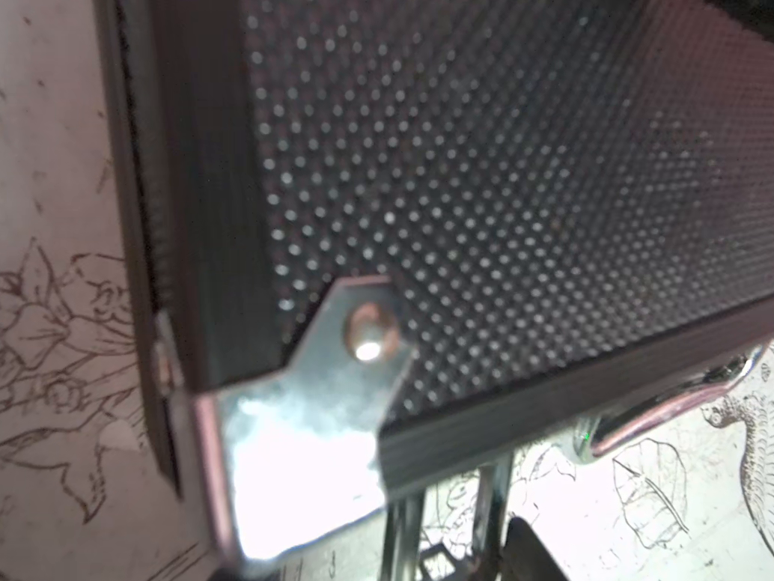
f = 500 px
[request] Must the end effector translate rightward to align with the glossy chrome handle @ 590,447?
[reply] yes
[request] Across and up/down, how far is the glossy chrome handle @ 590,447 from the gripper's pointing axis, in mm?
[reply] Go 61 mm to the right and 29 mm down.
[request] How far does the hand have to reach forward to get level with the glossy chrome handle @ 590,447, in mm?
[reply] Roughly 50 mm ahead of the tips.
